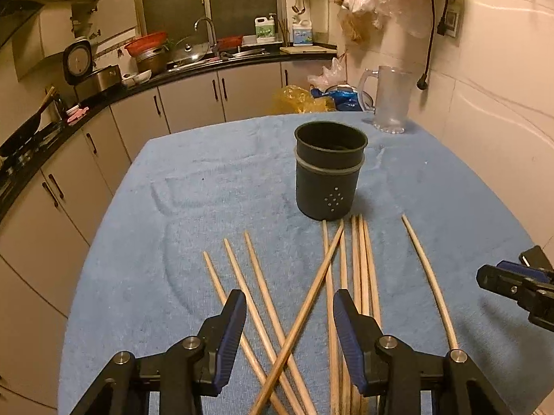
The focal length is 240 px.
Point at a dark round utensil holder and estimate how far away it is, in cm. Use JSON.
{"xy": [339, 143], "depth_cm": 28.4}
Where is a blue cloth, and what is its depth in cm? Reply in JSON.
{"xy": [200, 186], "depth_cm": 35.6}
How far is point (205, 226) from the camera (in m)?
0.298
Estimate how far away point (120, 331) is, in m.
0.196
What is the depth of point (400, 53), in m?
0.635
